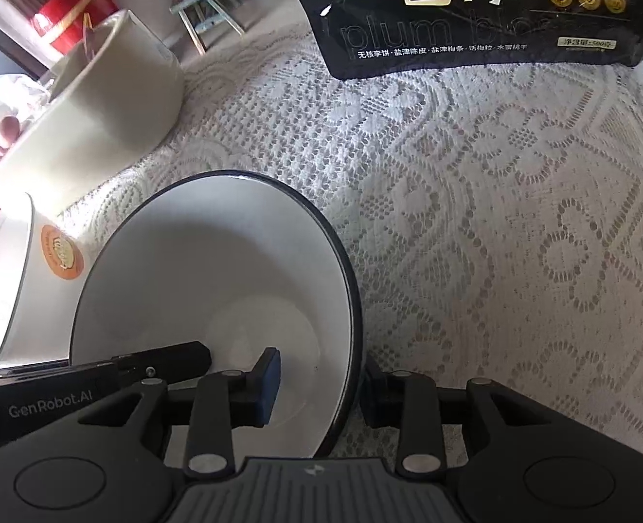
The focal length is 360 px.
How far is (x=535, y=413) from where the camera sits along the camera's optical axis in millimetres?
66

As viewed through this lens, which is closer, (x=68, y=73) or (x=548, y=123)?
(x=548, y=123)

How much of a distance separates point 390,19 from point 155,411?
8.99 inches

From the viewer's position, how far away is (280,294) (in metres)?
0.16

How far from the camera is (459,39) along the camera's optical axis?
183 millimetres

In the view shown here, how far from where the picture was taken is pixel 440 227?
0.17m

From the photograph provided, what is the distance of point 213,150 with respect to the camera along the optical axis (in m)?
0.25

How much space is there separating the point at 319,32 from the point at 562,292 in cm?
20.7

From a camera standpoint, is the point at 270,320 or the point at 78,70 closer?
the point at 270,320

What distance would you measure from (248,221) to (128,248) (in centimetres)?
5.8

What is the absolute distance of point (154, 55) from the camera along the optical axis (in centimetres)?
24.4

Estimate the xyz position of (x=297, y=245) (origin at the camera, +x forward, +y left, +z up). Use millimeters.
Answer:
(135, 9, 6)

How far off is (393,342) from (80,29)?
1.25 m

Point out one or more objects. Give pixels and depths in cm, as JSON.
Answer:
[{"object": "black snack bag", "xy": [481, 6], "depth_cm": 16.1}]

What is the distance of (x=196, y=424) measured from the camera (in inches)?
2.64

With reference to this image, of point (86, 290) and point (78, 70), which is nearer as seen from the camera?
point (86, 290)

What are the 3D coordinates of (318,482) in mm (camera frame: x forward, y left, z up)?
(51, 0, -36)

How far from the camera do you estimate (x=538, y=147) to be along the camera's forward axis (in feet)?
0.55
